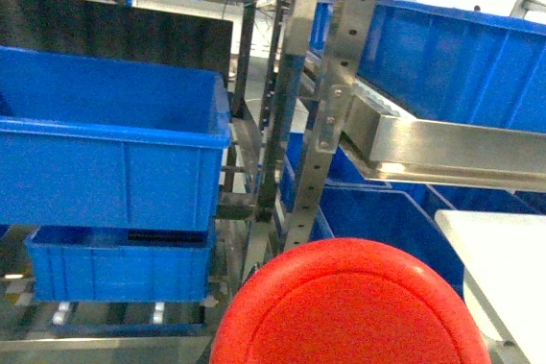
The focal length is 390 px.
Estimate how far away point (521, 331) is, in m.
0.497
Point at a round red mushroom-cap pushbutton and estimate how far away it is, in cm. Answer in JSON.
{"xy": [352, 328], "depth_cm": 7.1}
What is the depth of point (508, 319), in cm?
51.7
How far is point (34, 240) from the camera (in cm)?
83.5
